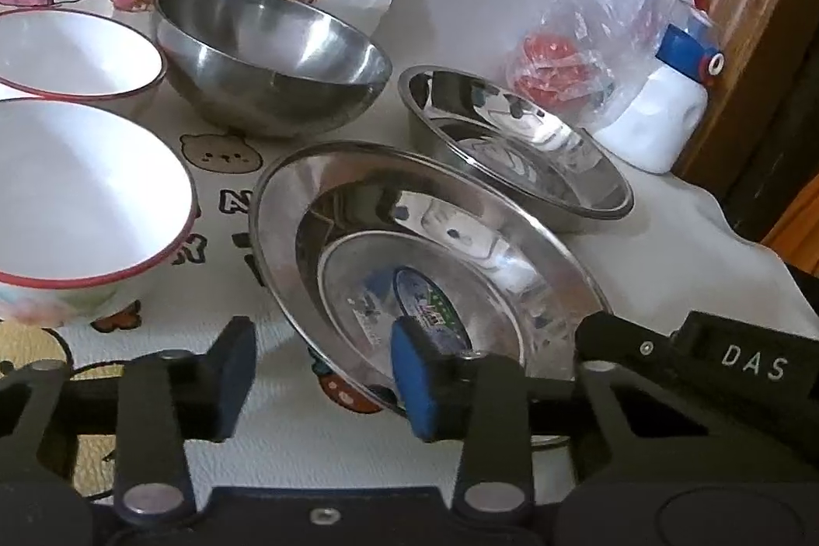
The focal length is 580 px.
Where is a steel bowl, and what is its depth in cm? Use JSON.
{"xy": [247, 39], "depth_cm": 30.7}
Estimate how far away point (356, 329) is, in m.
0.204
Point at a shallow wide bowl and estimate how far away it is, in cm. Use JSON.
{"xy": [44, 211], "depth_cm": 17.5}
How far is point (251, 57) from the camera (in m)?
0.306
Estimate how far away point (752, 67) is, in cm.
48.4
